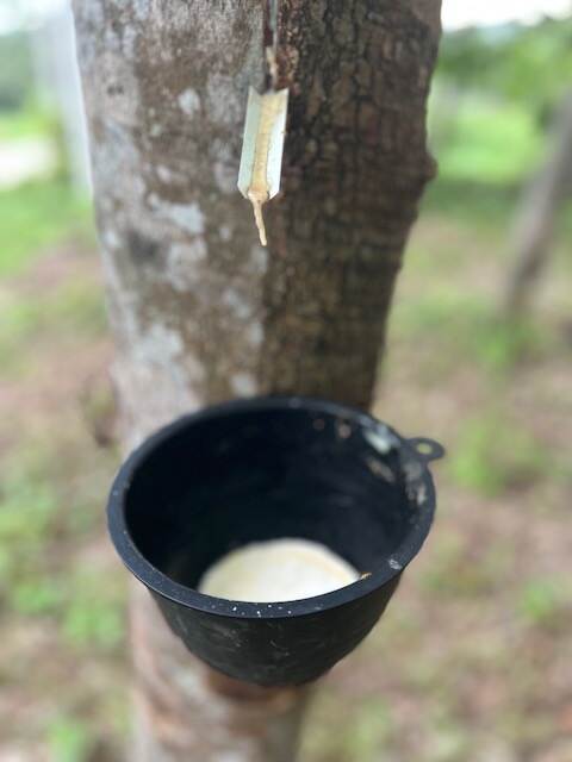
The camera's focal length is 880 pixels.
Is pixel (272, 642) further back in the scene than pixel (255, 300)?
nope

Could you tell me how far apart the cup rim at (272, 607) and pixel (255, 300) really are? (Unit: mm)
140 mm

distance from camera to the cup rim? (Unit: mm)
344 mm

